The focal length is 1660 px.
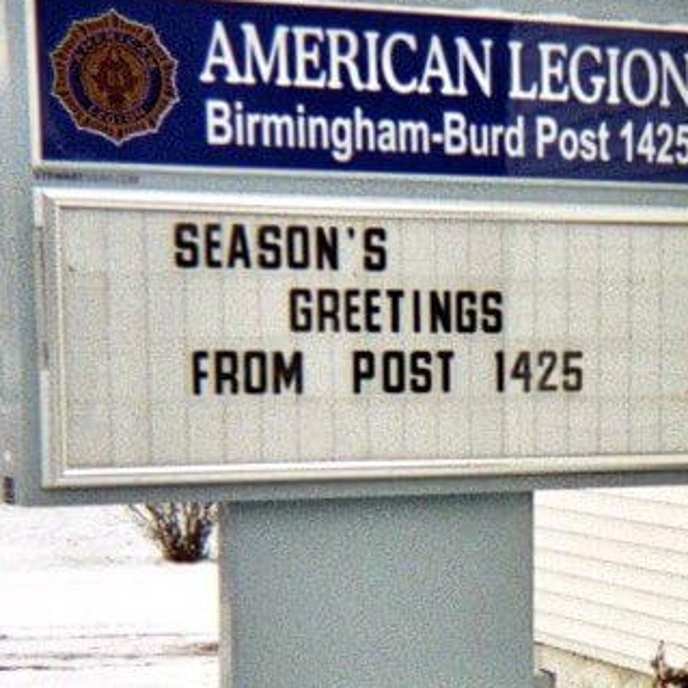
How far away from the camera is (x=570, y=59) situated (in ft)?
18.0

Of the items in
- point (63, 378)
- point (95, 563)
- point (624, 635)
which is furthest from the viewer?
point (95, 563)

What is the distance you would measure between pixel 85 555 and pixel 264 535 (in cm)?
1101

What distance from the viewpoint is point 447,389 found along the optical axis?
537 centimetres

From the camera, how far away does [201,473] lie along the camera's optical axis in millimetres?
5055

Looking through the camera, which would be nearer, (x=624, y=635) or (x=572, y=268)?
(x=572, y=268)

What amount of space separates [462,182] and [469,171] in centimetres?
5

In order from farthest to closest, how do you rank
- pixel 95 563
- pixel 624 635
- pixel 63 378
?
1. pixel 95 563
2. pixel 624 635
3. pixel 63 378

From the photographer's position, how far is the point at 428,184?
211 inches

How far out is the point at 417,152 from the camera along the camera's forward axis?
5.35 m

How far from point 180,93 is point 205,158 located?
0.68 feet

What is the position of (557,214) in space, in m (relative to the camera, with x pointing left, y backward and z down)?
(-0.71, -5.51, -0.43)

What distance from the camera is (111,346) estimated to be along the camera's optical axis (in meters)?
4.99

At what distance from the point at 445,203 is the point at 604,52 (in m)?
0.77

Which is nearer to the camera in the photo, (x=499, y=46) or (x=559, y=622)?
(x=499, y=46)

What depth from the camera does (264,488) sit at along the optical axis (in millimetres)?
5142

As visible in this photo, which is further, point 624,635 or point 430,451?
point 624,635

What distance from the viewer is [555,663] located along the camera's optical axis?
374 inches

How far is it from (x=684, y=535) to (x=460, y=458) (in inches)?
131

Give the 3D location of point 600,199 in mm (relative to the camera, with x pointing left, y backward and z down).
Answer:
(-865, -5594, -486)

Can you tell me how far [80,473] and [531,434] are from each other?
1.51 m

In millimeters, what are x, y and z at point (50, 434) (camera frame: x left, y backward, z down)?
(861, -4890, 267)

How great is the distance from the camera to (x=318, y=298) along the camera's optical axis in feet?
17.1
